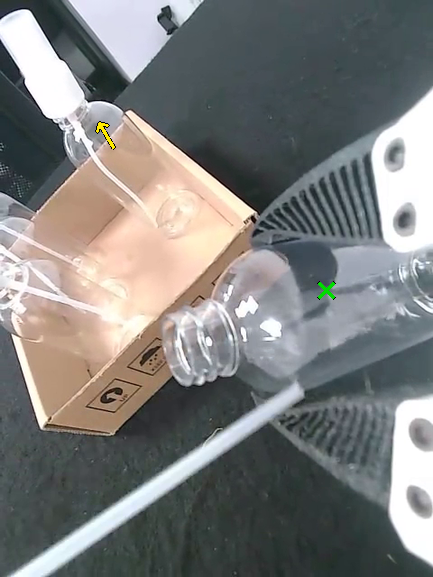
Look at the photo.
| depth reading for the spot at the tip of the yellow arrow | 219 mm. |
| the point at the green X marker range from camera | 131 mm. |
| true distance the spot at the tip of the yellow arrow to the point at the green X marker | 158 mm. |
